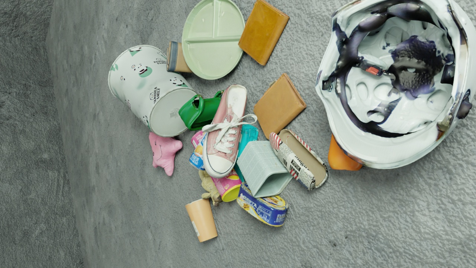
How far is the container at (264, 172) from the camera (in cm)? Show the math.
Edges: (247, 143), (280, 193)
Real size across the line of sight ≈ 14.4 cm
Size in pixels = √((280 - 247)² + (193 - 143)²) = 60 px
Focal length ≈ 340 px
Distance from the camera = focal length · real size / size in pixels = 340 · 14.4 / 60 = 81.6 cm
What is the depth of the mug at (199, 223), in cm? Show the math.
Edges: (196, 200), (210, 239)
Real size across the line of sight ≈ 12.9 cm
Size in pixels = √((210 - 196)² + (239 - 200)²) = 41 px
Distance from the camera = focal length · real size / size in pixels = 340 · 12.9 / 41 = 107.0 cm
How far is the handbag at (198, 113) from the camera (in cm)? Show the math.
Edges: (180, 117), (224, 90)
Real size across the line of sight ≈ 14.7 cm
Size in pixels = √((224 - 180)² + (117 - 90)²) = 52 px
Distance from the camera = focal length · real size / size in pixels = 340 · 14.7 / 52 = 96.1 cm
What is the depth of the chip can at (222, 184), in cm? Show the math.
Edges: (191, 138), (237, 196)
Real size across the line of sight ≈ 20.8 cm
Size in pixels = √((237 - 191)² + (196 - 138)²) = 74 px
Distance from the camera = focal length · real size / size in pixels = 340 · 20.8 / 74 = 95.6 cm
